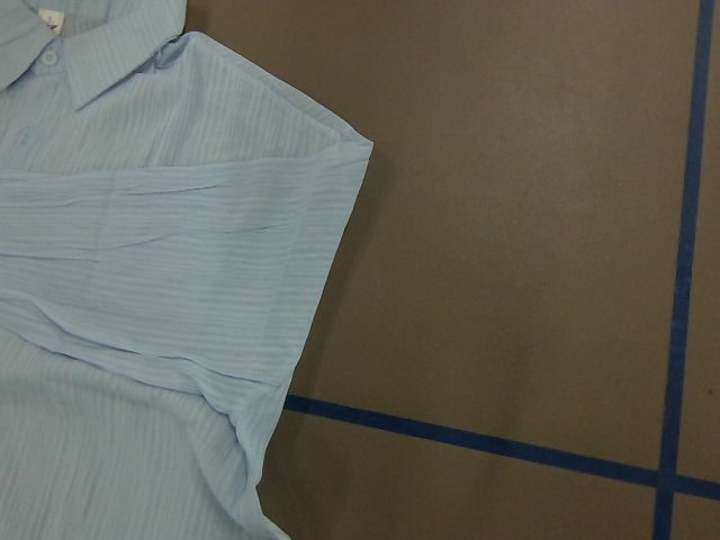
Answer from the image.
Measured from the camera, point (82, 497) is 328 mm away.
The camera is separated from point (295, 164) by 368 mm.
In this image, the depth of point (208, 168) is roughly 373 mm.
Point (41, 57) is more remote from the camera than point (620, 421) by 92 mm.
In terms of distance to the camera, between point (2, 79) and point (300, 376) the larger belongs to point (2, 79).
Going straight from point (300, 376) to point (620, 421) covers 198 mm.
